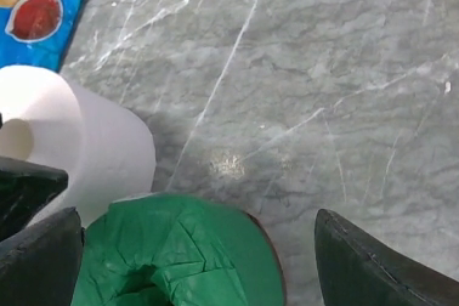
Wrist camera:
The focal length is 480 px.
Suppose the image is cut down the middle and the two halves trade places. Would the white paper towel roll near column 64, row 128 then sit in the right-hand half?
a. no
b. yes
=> b
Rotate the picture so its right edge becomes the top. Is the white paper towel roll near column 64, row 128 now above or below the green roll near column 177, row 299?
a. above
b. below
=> b
